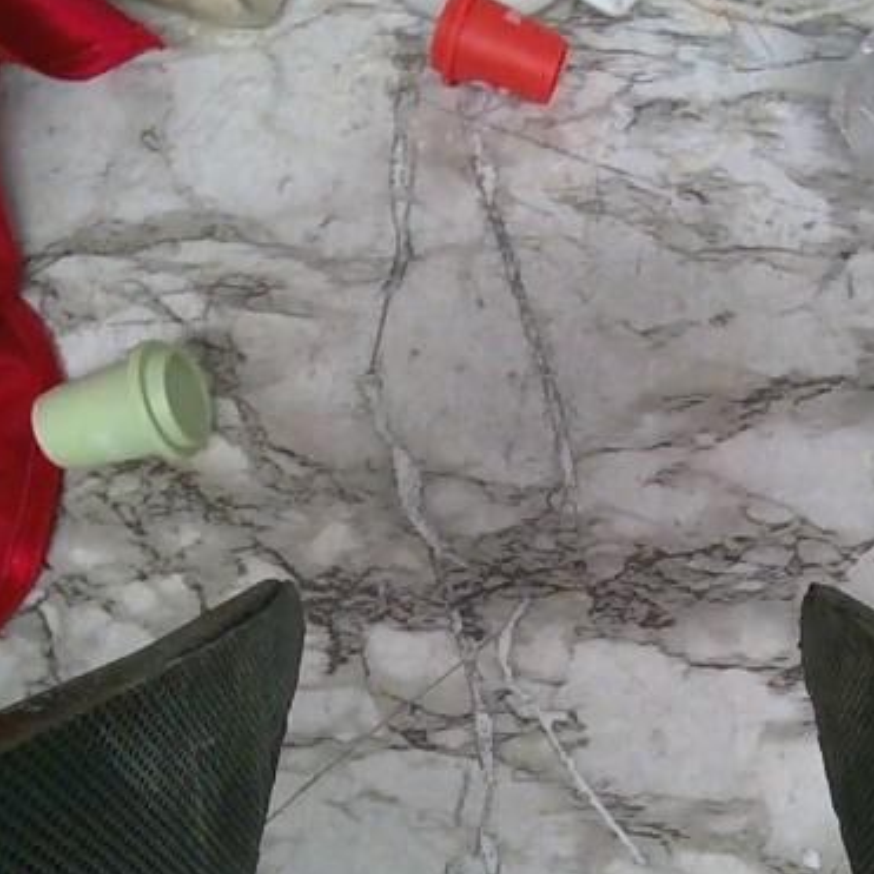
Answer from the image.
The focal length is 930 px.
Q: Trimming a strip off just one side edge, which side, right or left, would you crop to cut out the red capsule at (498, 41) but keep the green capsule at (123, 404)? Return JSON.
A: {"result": "right"}
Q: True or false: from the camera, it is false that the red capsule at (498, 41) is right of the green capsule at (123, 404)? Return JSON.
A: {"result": "false"}
